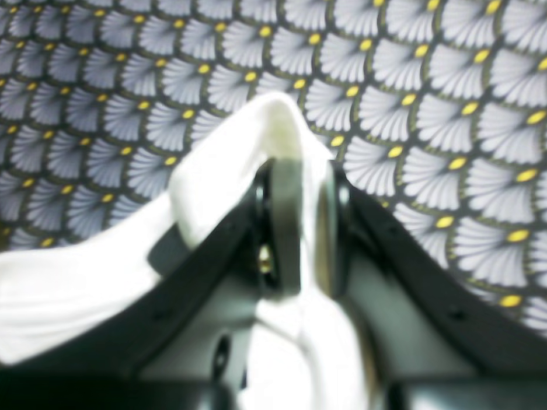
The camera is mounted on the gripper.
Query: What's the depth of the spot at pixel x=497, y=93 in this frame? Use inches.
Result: Approximately 5.2 inches.
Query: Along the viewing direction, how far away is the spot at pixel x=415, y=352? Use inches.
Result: Approximately 2.3 inches.
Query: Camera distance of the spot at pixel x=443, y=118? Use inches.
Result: Approximately 5.4 inches.
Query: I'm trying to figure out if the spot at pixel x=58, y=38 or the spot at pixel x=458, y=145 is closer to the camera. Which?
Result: The spot at pixel x=458, y=145.
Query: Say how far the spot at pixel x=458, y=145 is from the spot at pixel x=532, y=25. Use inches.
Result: Approximately 2.7 inches.
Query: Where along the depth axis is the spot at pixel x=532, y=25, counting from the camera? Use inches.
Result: Approximately 5.3 inches.
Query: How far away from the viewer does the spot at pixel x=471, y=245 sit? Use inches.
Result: Approximately 4.8 inches.
